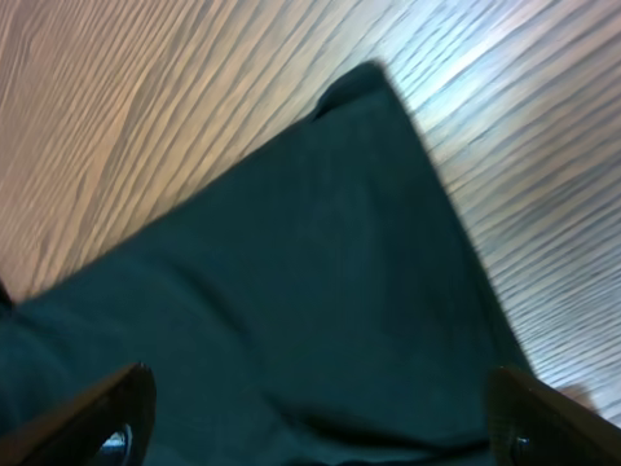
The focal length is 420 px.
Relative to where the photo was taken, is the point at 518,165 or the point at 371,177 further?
the point at 371,177

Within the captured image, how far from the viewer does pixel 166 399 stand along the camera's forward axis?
12.81 inches

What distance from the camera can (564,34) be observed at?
165mm

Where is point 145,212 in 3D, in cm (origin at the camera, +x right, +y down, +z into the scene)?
(-11.1, -1.4, 28.4)

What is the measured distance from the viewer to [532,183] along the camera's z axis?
0.606 ft

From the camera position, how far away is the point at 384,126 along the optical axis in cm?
20.0

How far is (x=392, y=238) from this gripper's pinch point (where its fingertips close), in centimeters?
13.3

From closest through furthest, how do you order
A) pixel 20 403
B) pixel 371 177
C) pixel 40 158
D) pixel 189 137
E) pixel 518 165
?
pixel 518 165
pixel 371 177
pixel 189 137
pixel 40 158
pixel 20 403

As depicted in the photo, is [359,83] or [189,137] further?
[189,137]

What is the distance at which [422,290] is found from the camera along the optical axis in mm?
220

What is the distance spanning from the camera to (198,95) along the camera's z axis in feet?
0.79

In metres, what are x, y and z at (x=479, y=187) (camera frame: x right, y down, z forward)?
(0.079, -0.022, 0.194)

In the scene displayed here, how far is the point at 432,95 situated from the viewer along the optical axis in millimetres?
191

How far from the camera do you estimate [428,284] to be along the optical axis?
0.714 feet

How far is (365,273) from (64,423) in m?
0.18

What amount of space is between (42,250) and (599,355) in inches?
15.18

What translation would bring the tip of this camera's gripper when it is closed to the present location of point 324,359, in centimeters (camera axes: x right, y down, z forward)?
(0.7, 4.3, 16.3)

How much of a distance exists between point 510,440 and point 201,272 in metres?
0.22

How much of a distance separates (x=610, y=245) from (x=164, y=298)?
26.4cm

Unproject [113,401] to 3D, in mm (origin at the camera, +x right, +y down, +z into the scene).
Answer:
(-36, 31, 77)

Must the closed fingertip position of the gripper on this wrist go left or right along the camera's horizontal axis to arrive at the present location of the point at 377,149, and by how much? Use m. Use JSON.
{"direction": "right", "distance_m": 0.031}

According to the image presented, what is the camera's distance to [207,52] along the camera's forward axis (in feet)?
0.76

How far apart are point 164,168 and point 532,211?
0.21 meters

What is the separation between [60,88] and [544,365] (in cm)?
33.7

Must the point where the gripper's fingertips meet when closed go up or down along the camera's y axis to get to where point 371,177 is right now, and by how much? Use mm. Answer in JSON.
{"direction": "up", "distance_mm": 62}

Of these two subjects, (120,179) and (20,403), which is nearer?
(120,179)

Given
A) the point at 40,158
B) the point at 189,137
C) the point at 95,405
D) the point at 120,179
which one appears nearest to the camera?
the point at 95,405
